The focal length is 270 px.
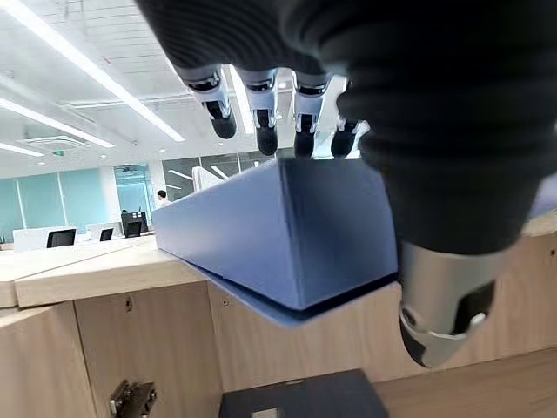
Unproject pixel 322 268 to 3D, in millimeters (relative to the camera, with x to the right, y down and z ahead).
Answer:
(11, 13, 81)

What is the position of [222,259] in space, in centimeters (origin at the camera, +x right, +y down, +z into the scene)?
(-2.8, 1.6, 12.1)

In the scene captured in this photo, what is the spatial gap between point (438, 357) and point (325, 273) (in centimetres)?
4.4

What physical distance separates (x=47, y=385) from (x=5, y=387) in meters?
0.02

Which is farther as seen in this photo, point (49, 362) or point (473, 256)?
point (49, 362)

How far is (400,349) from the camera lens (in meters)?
0.52

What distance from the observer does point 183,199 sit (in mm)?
164

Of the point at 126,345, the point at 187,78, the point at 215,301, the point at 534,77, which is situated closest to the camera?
the point at 534,77

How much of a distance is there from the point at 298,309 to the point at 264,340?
1.527ft

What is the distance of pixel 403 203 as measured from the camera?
6.4 cm

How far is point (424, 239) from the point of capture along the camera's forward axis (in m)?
0.07

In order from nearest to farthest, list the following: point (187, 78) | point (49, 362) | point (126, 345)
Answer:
point (187, 78), point (49, 362), point (126, 345)

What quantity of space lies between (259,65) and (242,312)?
1.487 ft

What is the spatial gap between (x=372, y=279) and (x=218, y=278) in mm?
70

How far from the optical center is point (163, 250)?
0.768 ft

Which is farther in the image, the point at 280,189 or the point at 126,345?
the point at 126,345

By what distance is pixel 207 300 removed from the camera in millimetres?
441

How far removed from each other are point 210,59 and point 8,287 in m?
0.20

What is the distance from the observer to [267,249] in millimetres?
87

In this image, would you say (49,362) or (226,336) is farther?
(226,336)

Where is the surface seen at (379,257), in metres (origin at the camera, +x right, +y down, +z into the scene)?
(0.032, 0.011, 0.092)

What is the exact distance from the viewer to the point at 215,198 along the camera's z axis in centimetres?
11.7

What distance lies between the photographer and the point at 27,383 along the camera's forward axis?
14.5 centimetres
